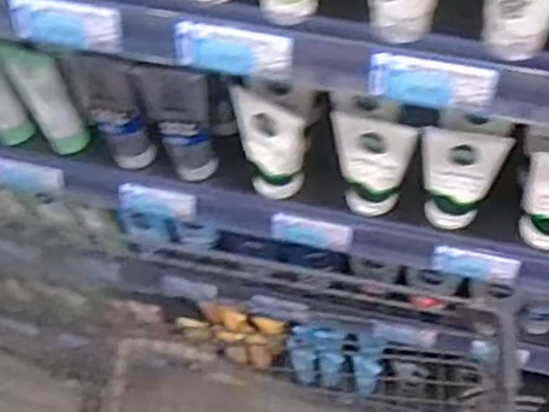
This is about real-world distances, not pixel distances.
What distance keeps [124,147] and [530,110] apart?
1.463ft

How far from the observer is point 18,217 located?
3.643 ft

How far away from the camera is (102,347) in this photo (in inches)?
43.13

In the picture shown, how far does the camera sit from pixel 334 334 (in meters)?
1.223

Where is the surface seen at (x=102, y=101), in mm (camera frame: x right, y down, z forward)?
(-168, -102, 758)

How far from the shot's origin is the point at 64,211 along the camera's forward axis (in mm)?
1024

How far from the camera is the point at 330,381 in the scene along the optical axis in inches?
49.55

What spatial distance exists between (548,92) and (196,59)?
0.251m

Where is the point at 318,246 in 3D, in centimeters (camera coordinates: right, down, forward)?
(4.7, 4.3, 80.9)

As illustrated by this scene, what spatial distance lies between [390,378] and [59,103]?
0.721 metres

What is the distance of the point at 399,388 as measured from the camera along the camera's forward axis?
50.10 inches

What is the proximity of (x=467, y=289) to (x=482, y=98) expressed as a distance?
1.442 ft

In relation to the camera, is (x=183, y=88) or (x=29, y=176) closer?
(x=183, y=88)

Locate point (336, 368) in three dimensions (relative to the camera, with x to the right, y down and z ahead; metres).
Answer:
(0.102, 0.265, 1.237)

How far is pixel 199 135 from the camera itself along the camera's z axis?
29.79 inches

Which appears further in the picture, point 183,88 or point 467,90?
point 183,88

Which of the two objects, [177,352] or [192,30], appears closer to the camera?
[192,30]

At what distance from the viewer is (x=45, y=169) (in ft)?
2.865

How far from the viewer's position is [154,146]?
2.721ft

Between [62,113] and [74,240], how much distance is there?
292 millimetres

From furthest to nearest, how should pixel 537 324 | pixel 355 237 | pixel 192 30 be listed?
pixel 537 324
pixel 355 237
pixel 192 30

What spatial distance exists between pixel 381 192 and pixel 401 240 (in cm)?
7.3

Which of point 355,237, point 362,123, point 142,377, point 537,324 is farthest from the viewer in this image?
point 142,377
